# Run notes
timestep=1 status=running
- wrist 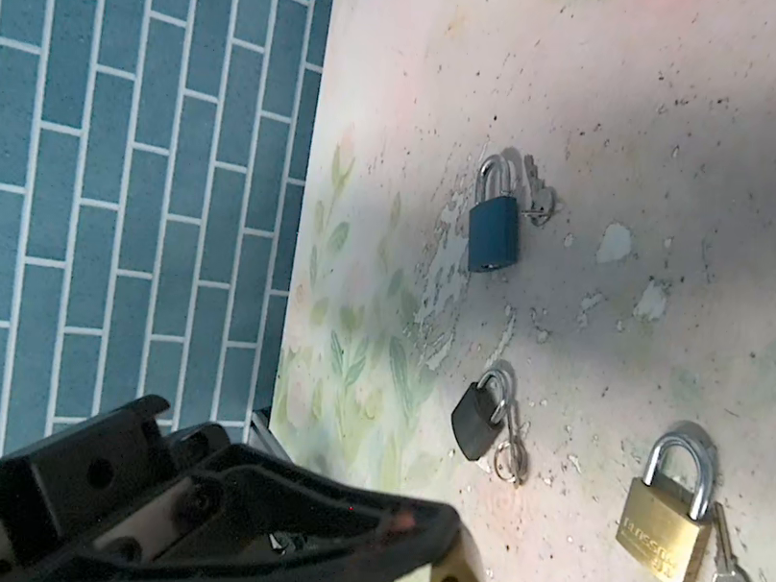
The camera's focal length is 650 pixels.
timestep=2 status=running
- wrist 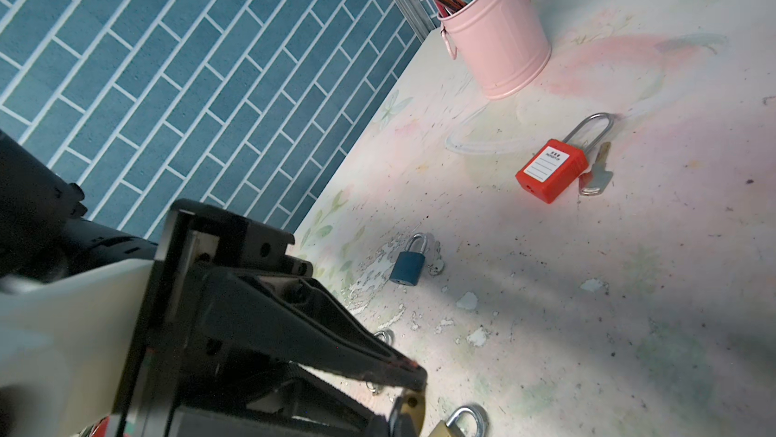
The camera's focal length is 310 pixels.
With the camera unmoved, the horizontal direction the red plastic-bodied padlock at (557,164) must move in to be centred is left.
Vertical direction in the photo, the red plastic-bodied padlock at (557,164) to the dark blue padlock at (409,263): down.
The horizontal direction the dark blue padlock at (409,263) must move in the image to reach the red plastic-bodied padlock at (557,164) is right.
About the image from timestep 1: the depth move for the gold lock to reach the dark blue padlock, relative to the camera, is farther
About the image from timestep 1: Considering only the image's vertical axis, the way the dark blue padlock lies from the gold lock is up.
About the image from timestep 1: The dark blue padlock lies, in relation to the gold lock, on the left side of it in the image.
